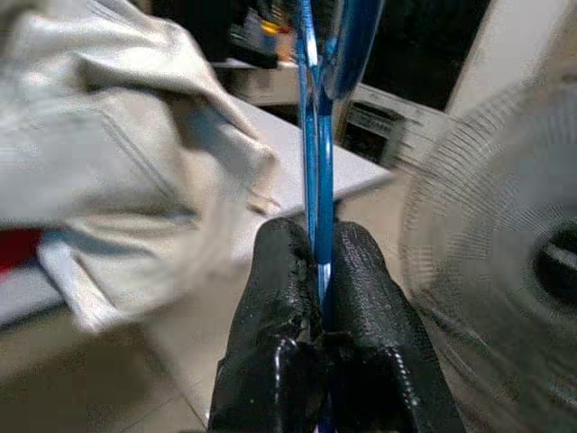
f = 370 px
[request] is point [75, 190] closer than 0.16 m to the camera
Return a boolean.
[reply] False
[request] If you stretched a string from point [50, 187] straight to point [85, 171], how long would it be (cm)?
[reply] approx 2.2 cm
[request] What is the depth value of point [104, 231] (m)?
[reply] Looks like 0.241 m.
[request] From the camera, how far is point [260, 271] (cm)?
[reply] It's 7.0 cm away.
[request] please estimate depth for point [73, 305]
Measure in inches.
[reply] About 9.4 in.
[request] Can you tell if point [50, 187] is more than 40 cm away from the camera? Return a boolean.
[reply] False
